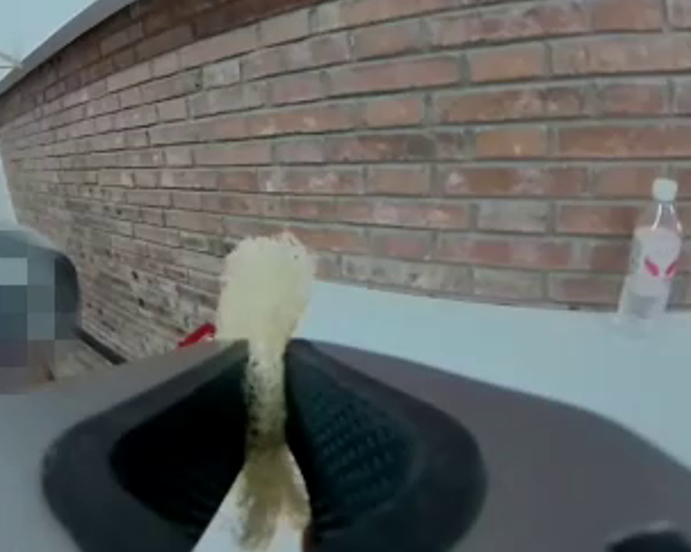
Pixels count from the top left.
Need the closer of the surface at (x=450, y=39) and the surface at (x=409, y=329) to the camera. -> the surface at (x=450, y=39)
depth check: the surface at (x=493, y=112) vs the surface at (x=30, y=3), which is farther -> the surface at (x=30, y=3)
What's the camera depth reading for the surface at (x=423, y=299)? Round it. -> 26 inches
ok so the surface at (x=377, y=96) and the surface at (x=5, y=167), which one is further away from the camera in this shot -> the surface at (x=5, y=167)
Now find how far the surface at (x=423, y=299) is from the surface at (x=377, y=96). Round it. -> 15 inches
